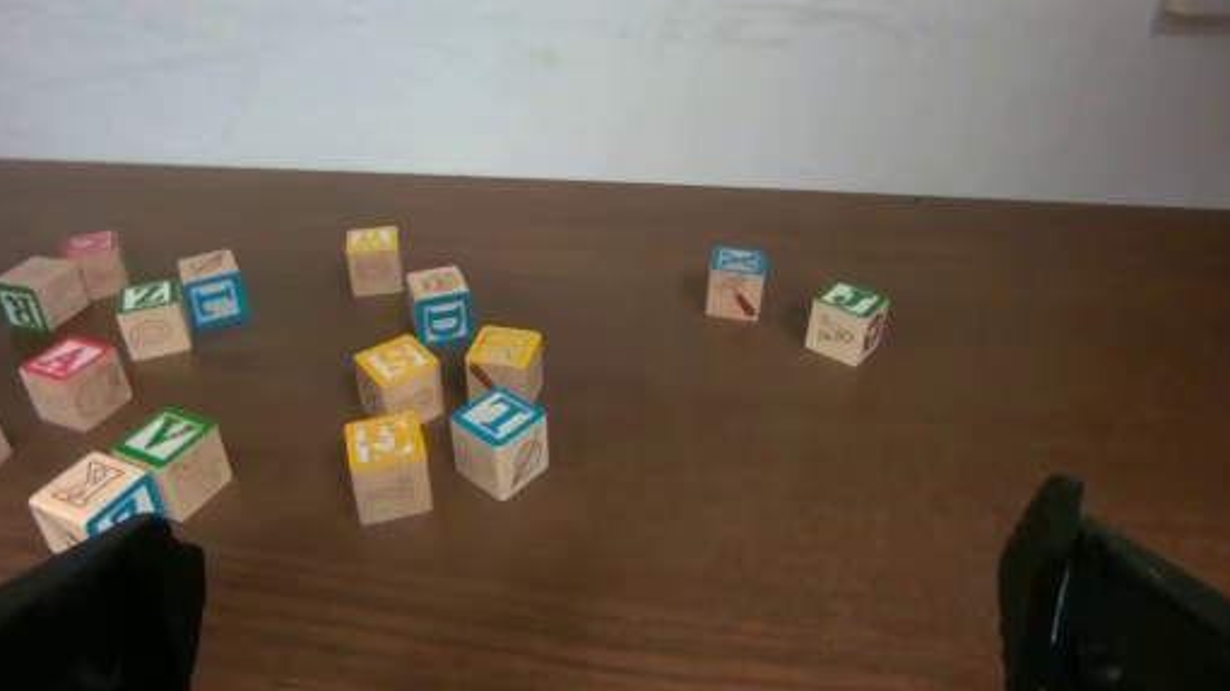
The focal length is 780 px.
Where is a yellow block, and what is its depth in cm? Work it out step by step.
Pixel: (383, 439)
Opposite edges: (348, 447), (420, 435)
Apparent size = √((420 - 348)² + (447 - 435)²) = 73 px
True size ≈ 2.9 cm
Depth = focal length · true size / apparent size = 780 · 2.9 / 73 = 31.0 cm
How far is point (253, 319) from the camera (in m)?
0.456
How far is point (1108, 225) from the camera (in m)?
0.566
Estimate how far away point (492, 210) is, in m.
0.587
